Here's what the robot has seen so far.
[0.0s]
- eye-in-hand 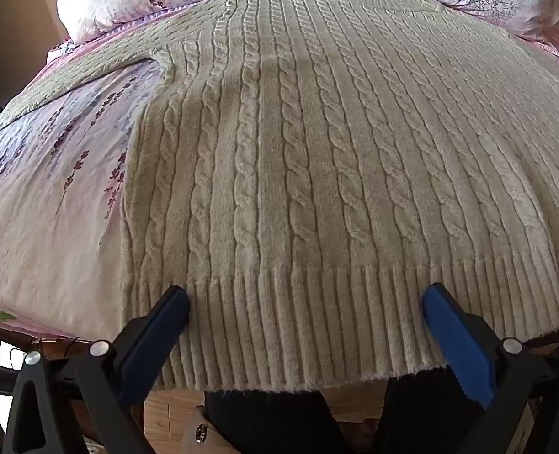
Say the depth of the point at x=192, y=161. 5.8 inches.
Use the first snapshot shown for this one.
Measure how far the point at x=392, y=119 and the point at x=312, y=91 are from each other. Estimated: 2.2 inches.
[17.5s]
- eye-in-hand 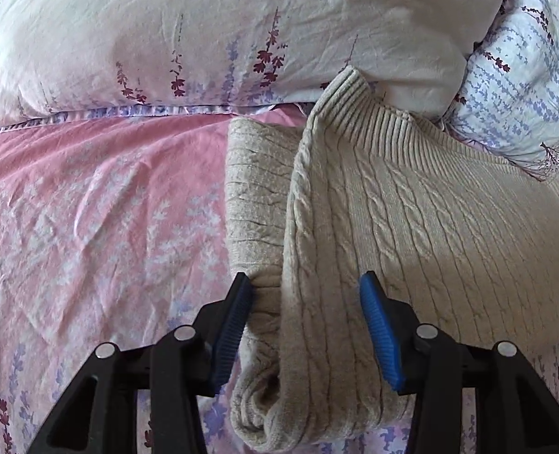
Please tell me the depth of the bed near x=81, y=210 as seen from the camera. Maybe 5.7 inches.
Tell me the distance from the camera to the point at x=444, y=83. That's 7.9 inches.
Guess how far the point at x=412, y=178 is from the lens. Depth: 7.1 inches.
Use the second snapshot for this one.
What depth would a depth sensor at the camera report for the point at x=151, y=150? It's about 7.1 inches away.
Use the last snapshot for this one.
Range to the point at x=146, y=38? Roughly 5.1 inches.
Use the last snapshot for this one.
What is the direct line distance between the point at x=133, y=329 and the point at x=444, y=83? roughly 11.7 inches
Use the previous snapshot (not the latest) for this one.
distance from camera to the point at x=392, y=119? About 5.9 inches.
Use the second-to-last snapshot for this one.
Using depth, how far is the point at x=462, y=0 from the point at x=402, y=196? That's roughly 16.9 inches.
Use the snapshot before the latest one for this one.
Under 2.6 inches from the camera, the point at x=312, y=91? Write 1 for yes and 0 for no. 0
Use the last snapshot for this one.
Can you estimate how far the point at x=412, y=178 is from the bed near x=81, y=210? Roughly 8.8 inches in a straight line.
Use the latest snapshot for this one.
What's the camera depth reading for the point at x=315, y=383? I'd say 3.7 inches.
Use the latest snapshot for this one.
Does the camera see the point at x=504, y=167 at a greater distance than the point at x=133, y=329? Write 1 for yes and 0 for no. 1
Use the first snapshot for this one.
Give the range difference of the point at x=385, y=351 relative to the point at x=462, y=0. Just about -6.4 inches.
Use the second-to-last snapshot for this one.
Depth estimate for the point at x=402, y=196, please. The camera is 4.9 inches from the point at x=402, y=196.
